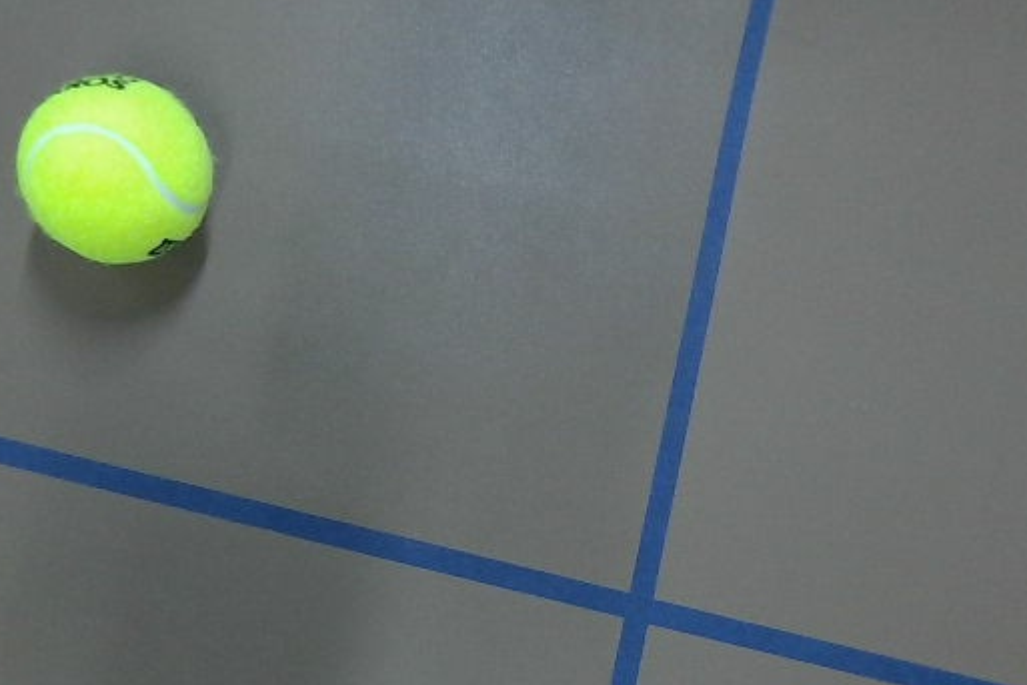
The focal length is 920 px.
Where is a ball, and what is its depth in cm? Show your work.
Position in the image: (113, 149)
Opposite edges: (17, 169), (211, 169)
Size in pixels = 211 - 17 = 194 px
True size ~ 6.6 cm
Depth = focal length * true size / size in pixels = 920 * 6.6 / 194 = 31.3 cm
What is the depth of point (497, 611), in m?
0.36
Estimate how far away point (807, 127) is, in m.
0.41
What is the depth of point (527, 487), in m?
0.37
